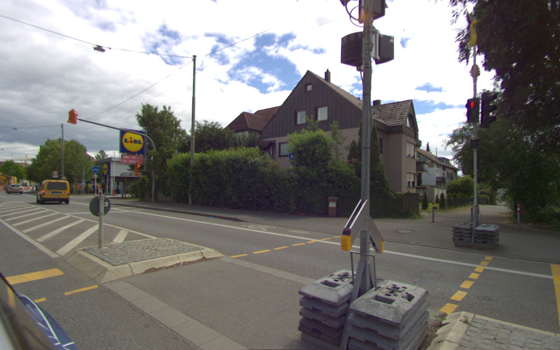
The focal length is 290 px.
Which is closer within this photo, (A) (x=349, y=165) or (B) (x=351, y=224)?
(B) (x=351, y=224)

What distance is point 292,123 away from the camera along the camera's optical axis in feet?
89.8

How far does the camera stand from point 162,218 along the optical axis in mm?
12888

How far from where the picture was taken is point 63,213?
45.9ft

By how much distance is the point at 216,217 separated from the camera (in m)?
13.9

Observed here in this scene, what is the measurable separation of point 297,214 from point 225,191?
209 inches

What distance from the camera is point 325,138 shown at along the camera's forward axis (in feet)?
47.7

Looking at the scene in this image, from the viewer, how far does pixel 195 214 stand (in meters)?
15.3

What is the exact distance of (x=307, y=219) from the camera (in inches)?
484

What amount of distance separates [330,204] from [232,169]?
607 cm

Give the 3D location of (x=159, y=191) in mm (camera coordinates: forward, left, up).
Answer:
(22709, 9019, -1317)

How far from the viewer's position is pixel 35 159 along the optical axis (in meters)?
59.5

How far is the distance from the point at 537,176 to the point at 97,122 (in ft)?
83.2

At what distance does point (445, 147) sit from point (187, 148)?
61.8 ft

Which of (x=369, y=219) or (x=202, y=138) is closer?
(x=369, y=219)

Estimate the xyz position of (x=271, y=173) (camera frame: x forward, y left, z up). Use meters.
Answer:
(14.72, 0.19, 0.02)

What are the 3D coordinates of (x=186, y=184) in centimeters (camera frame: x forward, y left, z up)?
(2008, 617, -72)

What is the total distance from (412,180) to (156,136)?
2745 cm

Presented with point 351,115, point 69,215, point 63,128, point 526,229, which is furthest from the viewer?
point 63,128

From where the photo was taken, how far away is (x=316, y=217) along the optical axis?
12.9 m

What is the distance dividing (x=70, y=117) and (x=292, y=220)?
1668cm

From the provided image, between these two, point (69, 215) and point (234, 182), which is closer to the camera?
point (69, 215)

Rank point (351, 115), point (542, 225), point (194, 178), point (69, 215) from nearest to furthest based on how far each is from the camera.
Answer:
point (542, 225) < point (69, 215) < point (194, 178) < point (351, 115)
